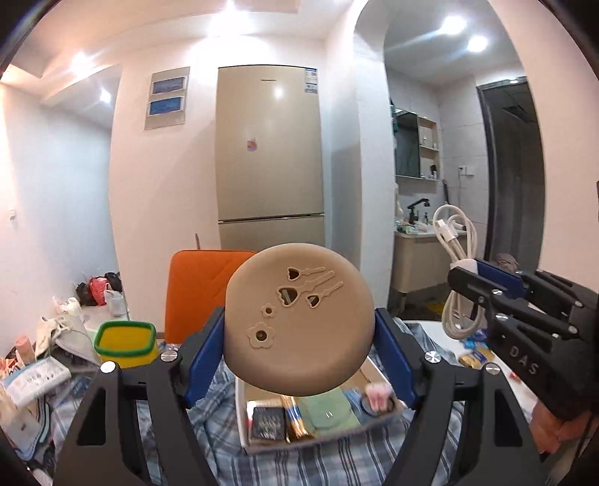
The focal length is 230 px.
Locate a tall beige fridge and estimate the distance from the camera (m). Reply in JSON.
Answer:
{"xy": [269, 157], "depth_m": 1.006}

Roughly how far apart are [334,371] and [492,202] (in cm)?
210.6

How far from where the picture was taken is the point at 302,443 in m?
0.219

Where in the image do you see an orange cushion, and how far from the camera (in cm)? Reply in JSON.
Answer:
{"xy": [202, 288], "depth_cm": 67.1}

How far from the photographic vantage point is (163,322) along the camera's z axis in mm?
1558

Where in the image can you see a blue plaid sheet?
(337, 463)

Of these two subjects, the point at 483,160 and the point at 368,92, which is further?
the point at 483,160

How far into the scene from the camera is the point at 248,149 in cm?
97.4

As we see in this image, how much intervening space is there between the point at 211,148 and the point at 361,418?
1.597 metres

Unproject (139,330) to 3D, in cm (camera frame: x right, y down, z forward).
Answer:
(-33.8, 17.3, 38.3)

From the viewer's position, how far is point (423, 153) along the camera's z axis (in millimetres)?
1715

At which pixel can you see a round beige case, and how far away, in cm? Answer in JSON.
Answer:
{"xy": [299, 321], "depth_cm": 10.2}

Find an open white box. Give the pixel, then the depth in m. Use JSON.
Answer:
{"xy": [243, 422], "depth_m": 0.254}

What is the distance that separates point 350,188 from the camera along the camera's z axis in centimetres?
135.3

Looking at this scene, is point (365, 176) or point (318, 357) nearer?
point (318, 357)

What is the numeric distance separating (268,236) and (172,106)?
4.003ft

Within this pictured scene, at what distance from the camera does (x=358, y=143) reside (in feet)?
3.903

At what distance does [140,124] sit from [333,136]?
143.2cm

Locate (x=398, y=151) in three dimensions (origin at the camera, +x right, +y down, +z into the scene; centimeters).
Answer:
(82.3, -79.9, 163.3)

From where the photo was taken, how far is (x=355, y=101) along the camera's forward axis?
3.705 ft

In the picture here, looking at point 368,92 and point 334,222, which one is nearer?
point 368,92

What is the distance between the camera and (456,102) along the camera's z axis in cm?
144.3
